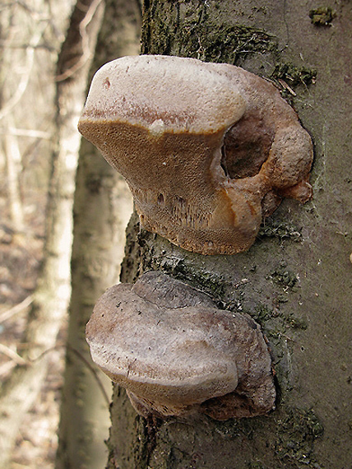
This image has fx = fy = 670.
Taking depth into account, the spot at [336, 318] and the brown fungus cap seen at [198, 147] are 11 cm apart.
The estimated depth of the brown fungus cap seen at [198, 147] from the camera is 33 cm.
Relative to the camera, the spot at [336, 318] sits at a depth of 33 cm.
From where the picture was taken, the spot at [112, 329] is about 34 cm away.
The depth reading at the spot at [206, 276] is 35 cm.
